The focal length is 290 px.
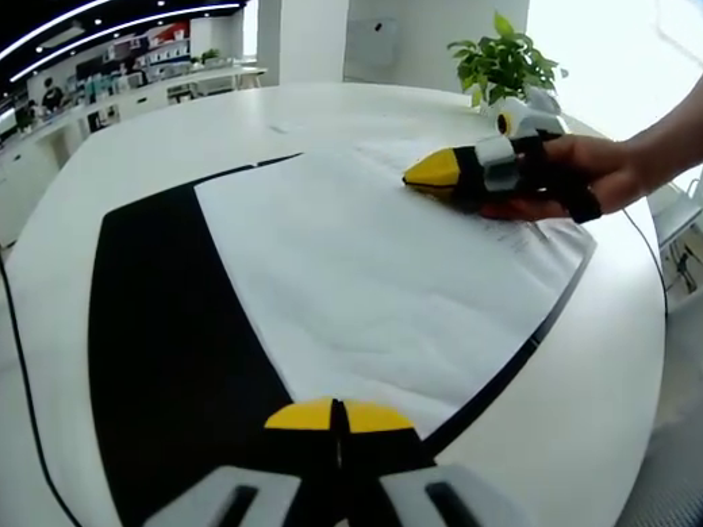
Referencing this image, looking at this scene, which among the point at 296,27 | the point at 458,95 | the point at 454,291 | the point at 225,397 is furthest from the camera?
the point at 296,27

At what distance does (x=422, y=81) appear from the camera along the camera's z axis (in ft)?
8.03

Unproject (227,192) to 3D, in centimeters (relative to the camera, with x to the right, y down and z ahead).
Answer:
(-12.0, -7.0, 25.3)

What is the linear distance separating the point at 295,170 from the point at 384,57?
10.559ft

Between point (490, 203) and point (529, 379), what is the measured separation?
15.4 centimetres

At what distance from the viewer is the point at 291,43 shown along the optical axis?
204.3 cm

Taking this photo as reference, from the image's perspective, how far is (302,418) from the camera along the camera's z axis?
3.47 inches

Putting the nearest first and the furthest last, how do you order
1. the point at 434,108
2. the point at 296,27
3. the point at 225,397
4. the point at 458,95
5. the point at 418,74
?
the point at 225,397 → the point at 434,108 → the point at 458,95 → the point at 296,27 → the point at 418,74

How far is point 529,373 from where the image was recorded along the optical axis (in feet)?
0.45

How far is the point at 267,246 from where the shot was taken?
0.20 meters

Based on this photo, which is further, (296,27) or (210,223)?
(296,27)

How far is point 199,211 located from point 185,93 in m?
4.68

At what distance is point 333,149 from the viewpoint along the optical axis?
332 millimetres

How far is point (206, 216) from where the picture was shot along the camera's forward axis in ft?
0.72

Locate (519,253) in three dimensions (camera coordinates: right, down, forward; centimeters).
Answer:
(14.1, -0.9, 21.0)

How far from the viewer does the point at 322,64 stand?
236.6cm

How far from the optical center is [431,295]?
0.565 ft

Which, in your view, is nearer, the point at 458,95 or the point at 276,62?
the point at 458,95

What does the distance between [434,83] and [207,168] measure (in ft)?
9.37

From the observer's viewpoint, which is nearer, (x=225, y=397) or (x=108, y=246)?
(x=225, y=397)

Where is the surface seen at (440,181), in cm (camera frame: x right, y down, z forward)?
(7.4, -6.8, 22.2)

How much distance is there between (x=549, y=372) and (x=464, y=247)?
4.43 inches

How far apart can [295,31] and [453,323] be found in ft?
9.54
